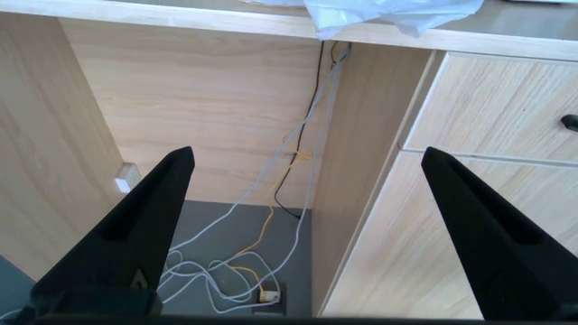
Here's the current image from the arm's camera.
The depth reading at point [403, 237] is 497 millimeters.
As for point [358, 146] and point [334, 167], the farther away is point [334, 167].
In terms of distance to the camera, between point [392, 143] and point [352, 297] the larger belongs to point [352, 297].
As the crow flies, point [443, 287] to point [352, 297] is 194 millimeters.
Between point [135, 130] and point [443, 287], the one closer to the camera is point [443, 287].
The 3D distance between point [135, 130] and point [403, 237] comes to 905 millimeters.
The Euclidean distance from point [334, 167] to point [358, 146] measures 226 millimeters.
